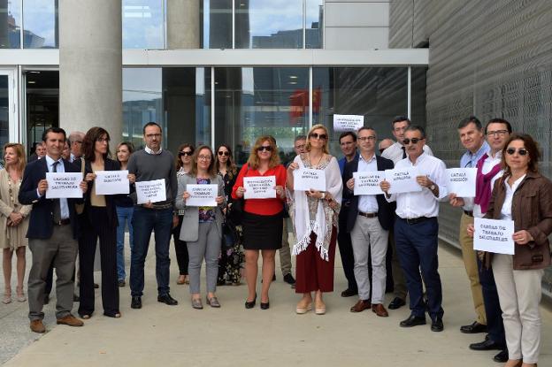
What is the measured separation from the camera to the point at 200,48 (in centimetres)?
1472

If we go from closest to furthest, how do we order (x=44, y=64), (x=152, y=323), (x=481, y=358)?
1. (x=481, y=358)
2. (x=152, y=323)
3. (x=44, y=64)

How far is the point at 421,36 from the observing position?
1330 cm

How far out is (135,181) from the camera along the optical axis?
6.73 meters

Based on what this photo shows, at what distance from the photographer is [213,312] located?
21.9 ft

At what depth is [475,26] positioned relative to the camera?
9.54 meters

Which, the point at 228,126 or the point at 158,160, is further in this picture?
the point at 228,126

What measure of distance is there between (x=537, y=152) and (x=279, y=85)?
378 inches

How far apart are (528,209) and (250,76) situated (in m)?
9.88

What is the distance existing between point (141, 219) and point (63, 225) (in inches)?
38.9

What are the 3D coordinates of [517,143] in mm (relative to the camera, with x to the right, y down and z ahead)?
(1832, -303, 4492)

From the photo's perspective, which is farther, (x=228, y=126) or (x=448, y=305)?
(x=228, y=126)

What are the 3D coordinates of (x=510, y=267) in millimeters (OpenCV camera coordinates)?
(1855, 664, 4668)

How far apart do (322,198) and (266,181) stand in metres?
0.64

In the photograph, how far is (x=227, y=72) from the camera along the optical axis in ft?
44.8

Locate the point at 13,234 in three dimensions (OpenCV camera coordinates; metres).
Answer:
(-3.10, 0.61, 6.99)

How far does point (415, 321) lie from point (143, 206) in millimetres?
3258

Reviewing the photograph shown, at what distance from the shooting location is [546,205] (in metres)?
4.39

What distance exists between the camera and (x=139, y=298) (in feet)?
22.8

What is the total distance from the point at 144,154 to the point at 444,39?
284 inches

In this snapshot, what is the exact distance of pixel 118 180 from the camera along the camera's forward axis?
6324mm

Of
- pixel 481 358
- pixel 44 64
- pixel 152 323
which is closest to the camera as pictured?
pixel 481 358

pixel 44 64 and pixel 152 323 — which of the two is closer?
pixel 152 323
